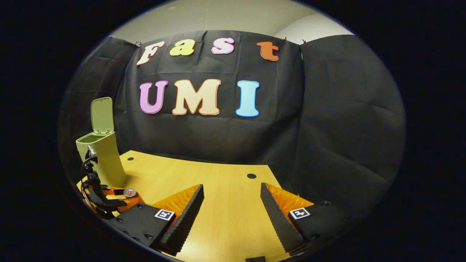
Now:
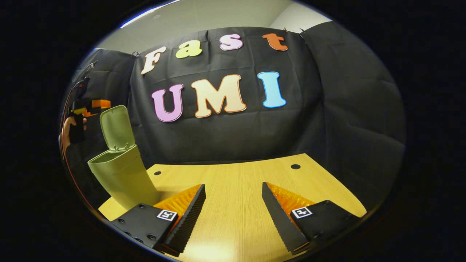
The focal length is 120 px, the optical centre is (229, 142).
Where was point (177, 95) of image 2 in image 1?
[161, 90]
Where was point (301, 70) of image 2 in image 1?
[285, 83]
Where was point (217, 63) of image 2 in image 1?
[203, 65]
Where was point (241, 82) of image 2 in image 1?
[220, 87]
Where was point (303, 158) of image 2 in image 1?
[263, 170]
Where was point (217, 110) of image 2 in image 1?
[192, 111]
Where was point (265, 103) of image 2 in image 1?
[237, 111]
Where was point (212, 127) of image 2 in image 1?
[185, 125]
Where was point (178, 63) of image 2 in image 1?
[169, 60]
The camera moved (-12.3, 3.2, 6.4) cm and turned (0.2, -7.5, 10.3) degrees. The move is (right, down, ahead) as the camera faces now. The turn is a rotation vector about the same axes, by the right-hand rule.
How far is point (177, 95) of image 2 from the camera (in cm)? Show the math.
In image 1: (161, 90)
Lens distortion: too large to triangulate
Depth ≈ 77.3 cm
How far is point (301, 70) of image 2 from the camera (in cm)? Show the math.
In image 1: (285, 83)
Lens distortion: too large to triangulate
Depth ≈ 66.1 cm
